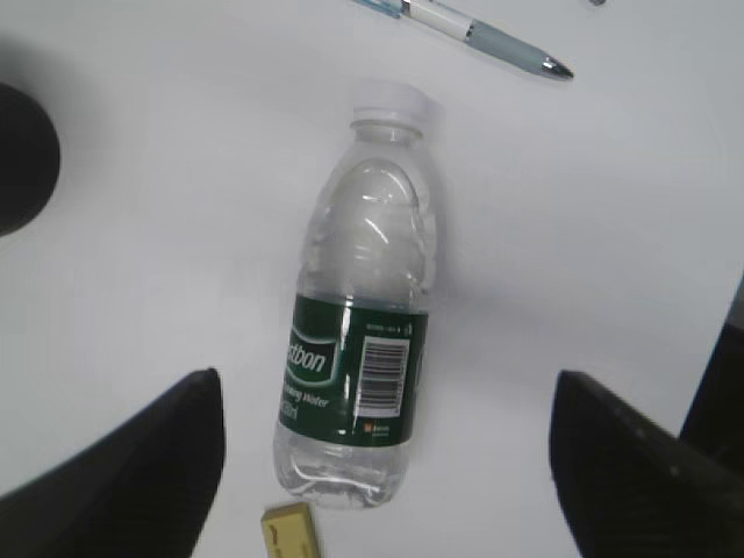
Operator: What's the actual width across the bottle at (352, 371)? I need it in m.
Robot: 0.055 m
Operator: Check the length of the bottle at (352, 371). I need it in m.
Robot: 0.195 m
